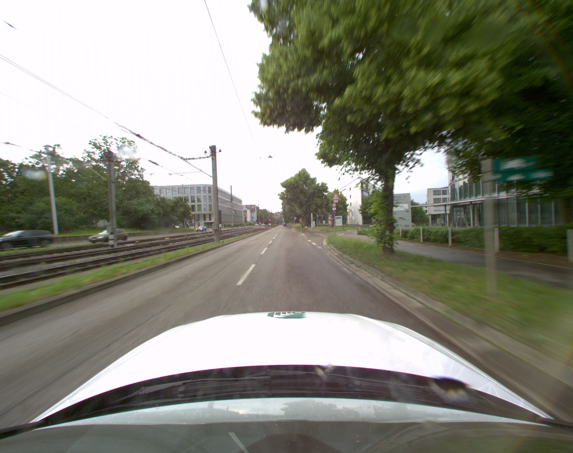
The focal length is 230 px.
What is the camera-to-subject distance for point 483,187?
150 inches

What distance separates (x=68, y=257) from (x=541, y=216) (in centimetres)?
3926

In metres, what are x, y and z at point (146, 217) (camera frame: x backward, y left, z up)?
(-42.77, 26.07, 1.76)

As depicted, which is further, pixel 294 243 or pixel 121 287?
pixel 294 243

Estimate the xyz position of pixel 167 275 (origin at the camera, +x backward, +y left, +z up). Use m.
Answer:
(-7.27, 3.74, -1.52)

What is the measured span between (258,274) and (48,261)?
36.7ft

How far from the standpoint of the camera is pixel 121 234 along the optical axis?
27.3 metres

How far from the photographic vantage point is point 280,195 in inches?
1538

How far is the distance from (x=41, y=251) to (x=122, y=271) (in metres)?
16.3

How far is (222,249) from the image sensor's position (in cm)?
1452

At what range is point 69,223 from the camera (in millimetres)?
31278

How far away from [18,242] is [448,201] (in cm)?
4983

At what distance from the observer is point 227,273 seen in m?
7.44

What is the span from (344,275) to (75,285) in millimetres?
6947

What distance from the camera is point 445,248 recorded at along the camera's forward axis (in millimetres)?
11741

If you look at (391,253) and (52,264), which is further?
(52,264)

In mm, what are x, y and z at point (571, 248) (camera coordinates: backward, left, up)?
(-7425, -8929, -675)

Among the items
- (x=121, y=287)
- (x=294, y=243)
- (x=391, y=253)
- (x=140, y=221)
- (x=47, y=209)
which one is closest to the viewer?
(x=121, y=287)

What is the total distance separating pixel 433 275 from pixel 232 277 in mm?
5272

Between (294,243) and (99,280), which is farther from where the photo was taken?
(294,243)

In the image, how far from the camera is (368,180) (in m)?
8.76

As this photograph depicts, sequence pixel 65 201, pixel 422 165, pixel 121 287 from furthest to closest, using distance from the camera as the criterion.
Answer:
pixel 65 201
pixel 422 165
pixel 121 287

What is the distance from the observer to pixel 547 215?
77.4 feet
